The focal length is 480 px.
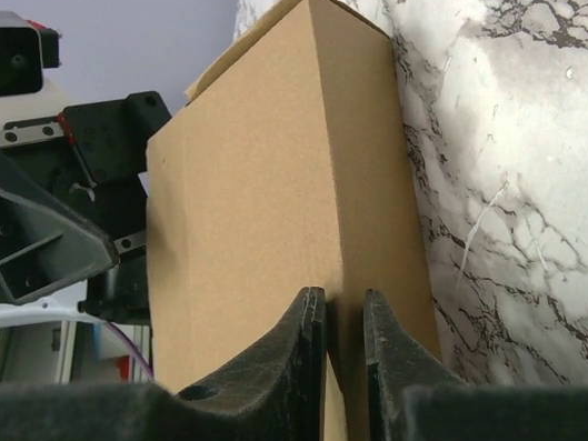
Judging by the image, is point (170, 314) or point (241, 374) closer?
point (241, 374)

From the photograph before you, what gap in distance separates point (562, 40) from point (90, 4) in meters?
0.637

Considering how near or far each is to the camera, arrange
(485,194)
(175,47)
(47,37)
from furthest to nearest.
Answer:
(175,47)
(47,37)
(485,194)

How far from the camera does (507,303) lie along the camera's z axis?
0.137 m

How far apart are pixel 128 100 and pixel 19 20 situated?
0.069 meters

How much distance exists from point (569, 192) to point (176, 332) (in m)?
0.182

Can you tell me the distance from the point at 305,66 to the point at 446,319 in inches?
4.06

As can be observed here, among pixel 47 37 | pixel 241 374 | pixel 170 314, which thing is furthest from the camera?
pixel 47 37

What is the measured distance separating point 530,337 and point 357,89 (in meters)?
0.106

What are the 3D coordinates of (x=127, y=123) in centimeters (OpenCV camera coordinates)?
(-10.8, -6.3, 33.8)

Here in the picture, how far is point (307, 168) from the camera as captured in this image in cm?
16.3

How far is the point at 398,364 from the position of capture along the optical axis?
0.082 m

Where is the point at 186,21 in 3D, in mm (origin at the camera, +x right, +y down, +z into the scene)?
(-137, -258, 660)

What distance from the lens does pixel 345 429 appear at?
13.0 cm

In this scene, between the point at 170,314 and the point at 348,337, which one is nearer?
the point at 348,337

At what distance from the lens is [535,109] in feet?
0.419

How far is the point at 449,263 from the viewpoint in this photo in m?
0.166

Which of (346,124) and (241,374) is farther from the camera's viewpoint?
(346,124)

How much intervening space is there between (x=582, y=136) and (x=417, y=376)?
0.078 metres

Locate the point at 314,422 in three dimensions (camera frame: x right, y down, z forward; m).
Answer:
(0.004, 0.041, 0.097)

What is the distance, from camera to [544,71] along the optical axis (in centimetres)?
12.5

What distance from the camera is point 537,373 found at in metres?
0.124

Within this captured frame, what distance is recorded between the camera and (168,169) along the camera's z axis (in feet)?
0.853
